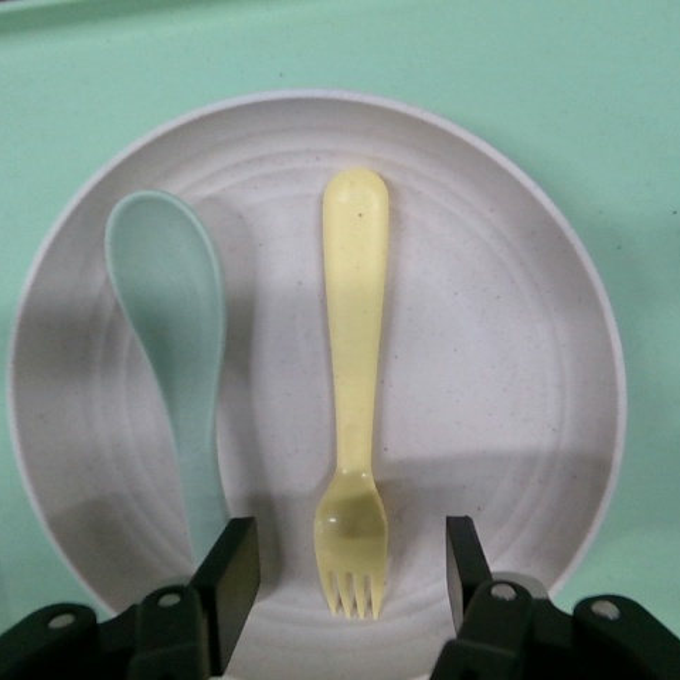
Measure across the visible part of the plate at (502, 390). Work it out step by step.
Real size ≈ 19.4 cm
Opposite edges: (10, 385), (624, 385)
Size in pixels = 624 - 10 = 614 px
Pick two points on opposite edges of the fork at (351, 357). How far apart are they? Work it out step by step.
Real size ≈ 15.6 cm
Opposite edges: (351, 170), (351, 616)
Size in pixels = 616 - 170 = 446 px
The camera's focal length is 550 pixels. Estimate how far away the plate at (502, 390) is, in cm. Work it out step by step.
Depth = focal length * real size / size in pixels = 550 * 19.4 / 614 = 17.4 cm
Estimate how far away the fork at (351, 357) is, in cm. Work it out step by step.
Depth = focal length * real size / size in pixels = 550 * 15.6 / 446 = 19.2 cm
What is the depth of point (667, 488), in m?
0.20
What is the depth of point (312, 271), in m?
0.19
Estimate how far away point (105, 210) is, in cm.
17.2
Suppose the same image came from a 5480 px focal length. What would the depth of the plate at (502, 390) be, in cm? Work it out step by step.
Depth = focal length * real size / size in pixels = 5480 * 19.4 / 614 = 173.1 cm
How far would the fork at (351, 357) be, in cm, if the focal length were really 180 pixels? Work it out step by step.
Depth = focal length * real size / size in pixels = 180 * 15.6 / 446 = 6.3 cm
